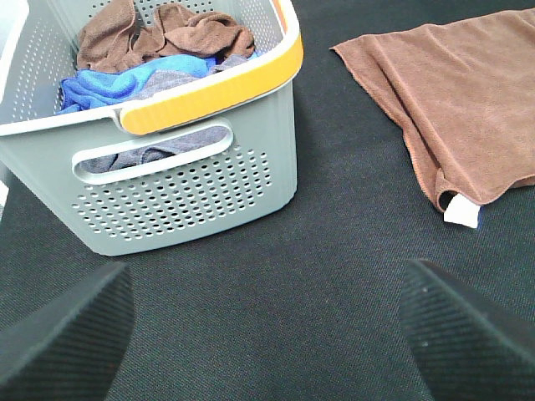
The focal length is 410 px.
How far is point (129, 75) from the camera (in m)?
0.485
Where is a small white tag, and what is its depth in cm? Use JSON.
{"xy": [461, 212], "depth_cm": 39.3}
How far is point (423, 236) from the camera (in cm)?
40.0
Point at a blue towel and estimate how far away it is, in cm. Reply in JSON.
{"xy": [92, 89], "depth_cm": 47.5}
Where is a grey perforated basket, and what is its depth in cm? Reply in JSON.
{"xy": [201, 192], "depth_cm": 37.2}
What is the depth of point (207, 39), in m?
0.511
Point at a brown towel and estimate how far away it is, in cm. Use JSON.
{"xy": [180, 31], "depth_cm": 53.8}
